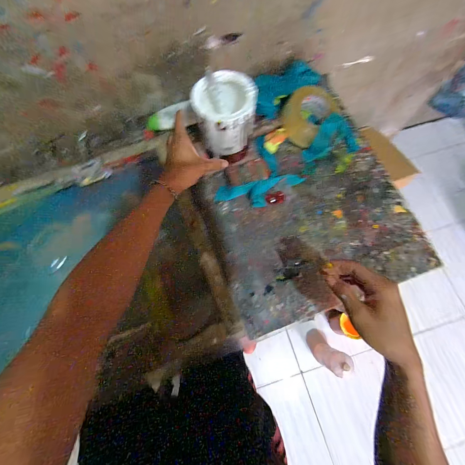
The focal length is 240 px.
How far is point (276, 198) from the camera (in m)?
0.525
